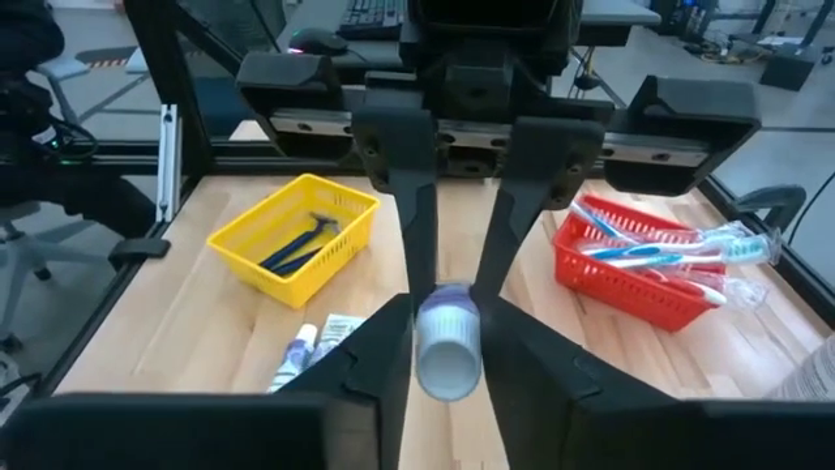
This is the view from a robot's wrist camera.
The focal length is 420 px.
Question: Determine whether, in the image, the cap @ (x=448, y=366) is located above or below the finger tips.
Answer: below

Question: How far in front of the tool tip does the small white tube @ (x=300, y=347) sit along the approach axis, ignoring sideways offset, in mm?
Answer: about 212 mm

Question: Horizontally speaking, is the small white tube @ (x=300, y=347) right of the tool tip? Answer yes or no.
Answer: no

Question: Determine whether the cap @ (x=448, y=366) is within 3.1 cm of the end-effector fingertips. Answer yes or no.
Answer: yes

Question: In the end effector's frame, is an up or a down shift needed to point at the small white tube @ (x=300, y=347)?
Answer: down

